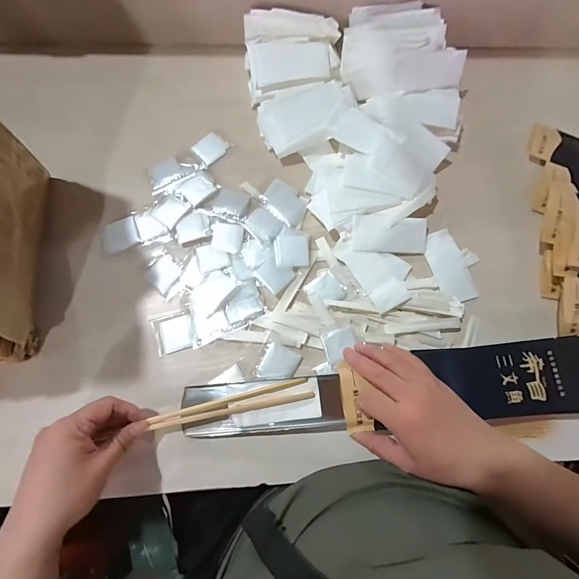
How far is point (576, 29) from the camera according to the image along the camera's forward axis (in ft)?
2.084

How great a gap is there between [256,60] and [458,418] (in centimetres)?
49.1

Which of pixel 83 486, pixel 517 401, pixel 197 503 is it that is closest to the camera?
pixel 83 486

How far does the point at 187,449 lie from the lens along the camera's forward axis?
375 millimetres

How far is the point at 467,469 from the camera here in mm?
273

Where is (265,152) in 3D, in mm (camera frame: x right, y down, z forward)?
(-34, -194, 457)

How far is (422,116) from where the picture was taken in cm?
43.6

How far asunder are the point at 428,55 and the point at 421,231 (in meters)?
0.231

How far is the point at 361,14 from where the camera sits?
0.450 meters

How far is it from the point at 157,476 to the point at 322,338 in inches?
9.18

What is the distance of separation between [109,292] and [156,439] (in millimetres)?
183

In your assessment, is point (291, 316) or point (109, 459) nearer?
point (109, 459)

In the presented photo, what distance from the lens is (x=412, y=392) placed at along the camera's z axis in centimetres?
30.2

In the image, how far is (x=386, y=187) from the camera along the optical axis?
409mm

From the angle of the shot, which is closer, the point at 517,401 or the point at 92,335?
the point at 517,401

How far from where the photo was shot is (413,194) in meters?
0.419

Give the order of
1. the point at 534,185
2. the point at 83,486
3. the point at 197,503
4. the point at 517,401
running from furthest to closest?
the point at 534,185
the point at 197,503
the point at 517,401
the point at 83,486

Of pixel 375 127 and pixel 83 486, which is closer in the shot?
pixel 83 486

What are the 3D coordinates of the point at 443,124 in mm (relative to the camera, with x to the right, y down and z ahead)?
(208, -222, 436)

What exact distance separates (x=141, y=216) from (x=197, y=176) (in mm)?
92

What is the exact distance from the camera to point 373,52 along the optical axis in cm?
44.0

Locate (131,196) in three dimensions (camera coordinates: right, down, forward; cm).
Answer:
(-20.9, -12.3, 42.8)

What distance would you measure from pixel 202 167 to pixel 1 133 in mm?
213
